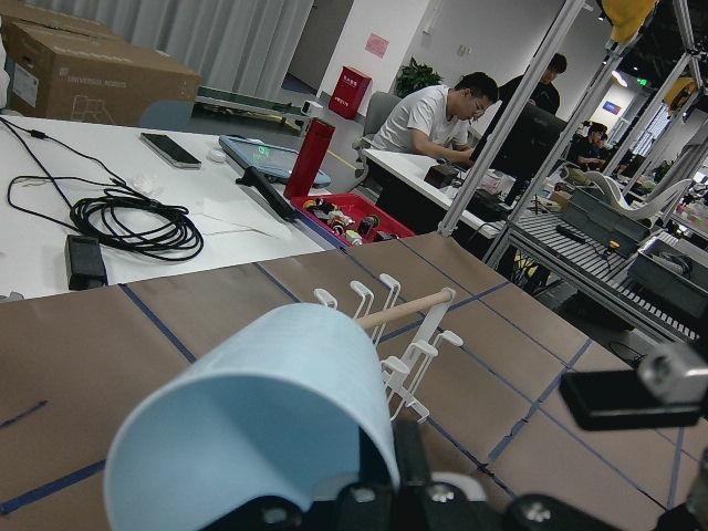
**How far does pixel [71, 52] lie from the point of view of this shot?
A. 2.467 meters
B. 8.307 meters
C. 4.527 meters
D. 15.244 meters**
A

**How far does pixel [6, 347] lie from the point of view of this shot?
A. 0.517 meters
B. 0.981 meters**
A

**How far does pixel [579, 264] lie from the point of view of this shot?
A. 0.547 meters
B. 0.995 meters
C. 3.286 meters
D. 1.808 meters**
D

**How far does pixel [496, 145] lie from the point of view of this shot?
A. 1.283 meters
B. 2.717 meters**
A

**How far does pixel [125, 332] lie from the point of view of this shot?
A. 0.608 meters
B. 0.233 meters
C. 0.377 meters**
A

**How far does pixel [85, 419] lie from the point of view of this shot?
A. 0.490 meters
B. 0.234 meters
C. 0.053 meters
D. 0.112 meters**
A

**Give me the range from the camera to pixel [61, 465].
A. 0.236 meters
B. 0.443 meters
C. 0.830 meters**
B

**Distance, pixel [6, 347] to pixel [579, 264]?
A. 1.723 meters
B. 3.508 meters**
A

